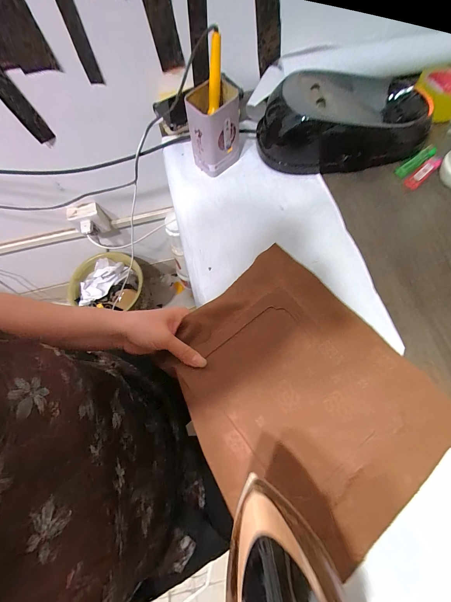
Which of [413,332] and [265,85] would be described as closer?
[413,332]

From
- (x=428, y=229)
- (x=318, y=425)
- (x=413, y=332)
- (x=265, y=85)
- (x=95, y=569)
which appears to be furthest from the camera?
(x=265, y=85)

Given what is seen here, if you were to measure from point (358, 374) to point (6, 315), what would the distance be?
457mm

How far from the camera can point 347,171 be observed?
459 millimetres

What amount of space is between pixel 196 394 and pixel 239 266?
0.200 meters

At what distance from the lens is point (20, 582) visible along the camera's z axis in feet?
0.526

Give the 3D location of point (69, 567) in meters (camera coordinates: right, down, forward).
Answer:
(-0.108, 0.184, 0.181)

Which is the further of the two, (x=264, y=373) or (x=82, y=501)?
(x=264, y=373)

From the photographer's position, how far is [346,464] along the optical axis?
1.031ft

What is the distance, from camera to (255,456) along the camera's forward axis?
316mm

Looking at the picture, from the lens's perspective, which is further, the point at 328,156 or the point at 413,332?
the point at 328,156

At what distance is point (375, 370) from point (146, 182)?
27.12 inches

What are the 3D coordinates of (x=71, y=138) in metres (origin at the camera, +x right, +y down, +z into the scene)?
(-0.487, -0.516, 0.830)

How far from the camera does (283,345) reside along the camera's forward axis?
1.159 ft

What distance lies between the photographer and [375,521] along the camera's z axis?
11.74 inches

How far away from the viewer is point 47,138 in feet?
1.819

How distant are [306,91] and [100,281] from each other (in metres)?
0.786

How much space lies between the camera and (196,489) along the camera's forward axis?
44.7 cm

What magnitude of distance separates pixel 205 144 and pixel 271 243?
0.616ft

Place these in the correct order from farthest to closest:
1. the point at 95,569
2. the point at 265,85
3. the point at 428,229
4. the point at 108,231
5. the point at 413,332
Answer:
the point at 108,231, the point at 265,85, the point at 428,229, the point at 413,332, the point at 95,569

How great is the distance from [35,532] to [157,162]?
680 mm

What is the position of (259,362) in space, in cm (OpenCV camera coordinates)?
(4.5, 8.2, 34.9)

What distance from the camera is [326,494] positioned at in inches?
12.01
